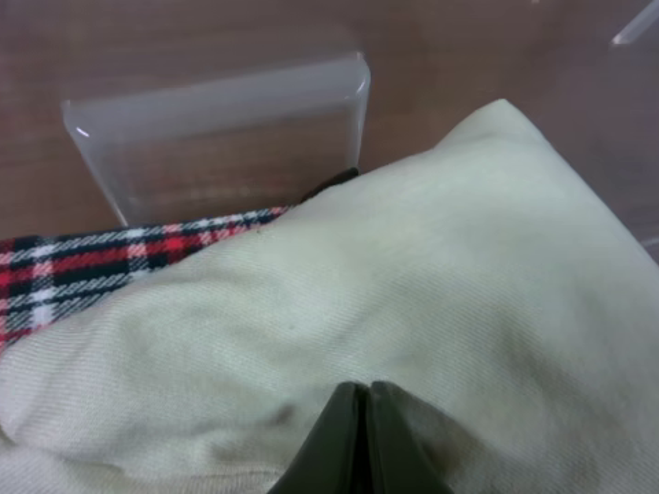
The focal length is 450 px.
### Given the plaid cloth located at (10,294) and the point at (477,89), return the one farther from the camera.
The point at (477,89).

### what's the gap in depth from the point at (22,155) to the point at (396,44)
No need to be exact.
Roughly 49 millimeters.

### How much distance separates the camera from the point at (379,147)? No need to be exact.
Roughly 252 millimeters.

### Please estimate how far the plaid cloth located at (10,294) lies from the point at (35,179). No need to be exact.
Roughly 99 millimeters.

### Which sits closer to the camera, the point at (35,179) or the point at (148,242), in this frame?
The point at (148,242).

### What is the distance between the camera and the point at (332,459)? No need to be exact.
Roughly 63 millimeters.

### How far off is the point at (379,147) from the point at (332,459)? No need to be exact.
Roughly 209 millimeters.

